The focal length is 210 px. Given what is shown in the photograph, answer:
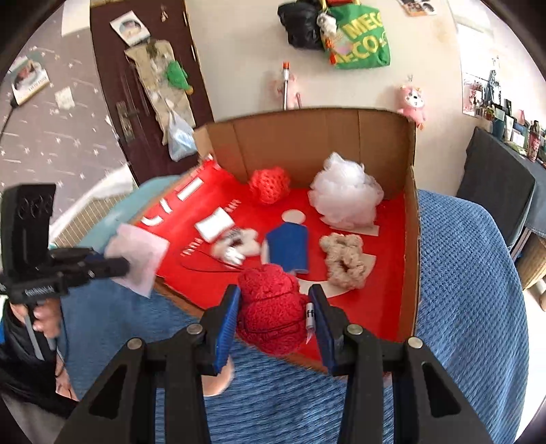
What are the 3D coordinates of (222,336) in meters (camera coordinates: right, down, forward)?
(-0.021, 0.041, 0.077)

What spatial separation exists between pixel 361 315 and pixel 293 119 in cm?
27.1

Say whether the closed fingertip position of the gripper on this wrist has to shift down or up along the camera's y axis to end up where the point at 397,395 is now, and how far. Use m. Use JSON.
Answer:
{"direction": "down", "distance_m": 0.024}

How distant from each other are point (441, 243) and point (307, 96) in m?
1.205

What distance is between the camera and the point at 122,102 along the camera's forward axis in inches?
30.25

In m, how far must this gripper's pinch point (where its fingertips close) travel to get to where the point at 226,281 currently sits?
0.117

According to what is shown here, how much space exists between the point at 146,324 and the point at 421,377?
0.876ft

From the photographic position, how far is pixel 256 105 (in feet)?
4.066

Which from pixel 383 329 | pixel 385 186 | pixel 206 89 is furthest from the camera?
pixel 206 89

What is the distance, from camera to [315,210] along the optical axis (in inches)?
11.83

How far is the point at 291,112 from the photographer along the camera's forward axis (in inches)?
10.54

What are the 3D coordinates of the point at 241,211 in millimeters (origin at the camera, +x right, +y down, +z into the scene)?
(-52, -42, 337)

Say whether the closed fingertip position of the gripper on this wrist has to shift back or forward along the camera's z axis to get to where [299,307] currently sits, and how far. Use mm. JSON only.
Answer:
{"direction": "back", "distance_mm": 23}

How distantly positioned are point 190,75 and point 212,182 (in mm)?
1377

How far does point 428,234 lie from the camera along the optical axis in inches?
8.78

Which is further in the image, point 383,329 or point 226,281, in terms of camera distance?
point 226,281

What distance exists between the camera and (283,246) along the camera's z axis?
9.43 inches

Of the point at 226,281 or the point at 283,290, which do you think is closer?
the point at 283,290

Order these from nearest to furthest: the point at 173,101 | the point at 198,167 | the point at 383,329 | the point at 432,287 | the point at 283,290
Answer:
the point at 283,290 → the point at 383,329 → the point at 432,287 → the point at 198,167 → the point at 173,101

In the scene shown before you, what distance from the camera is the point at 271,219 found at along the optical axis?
0.303m

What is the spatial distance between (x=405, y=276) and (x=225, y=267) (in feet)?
0.646

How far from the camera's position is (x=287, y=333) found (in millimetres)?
99

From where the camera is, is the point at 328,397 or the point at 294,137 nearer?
the point at 328,397

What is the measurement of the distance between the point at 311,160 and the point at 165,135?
47.19 inches

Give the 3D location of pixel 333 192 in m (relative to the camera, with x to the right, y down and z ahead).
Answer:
(0.071, -0.053, 0.239)

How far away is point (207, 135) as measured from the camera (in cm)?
36.4

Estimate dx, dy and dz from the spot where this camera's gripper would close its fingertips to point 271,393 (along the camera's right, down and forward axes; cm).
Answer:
(-0.3, 9.2, 0.9)
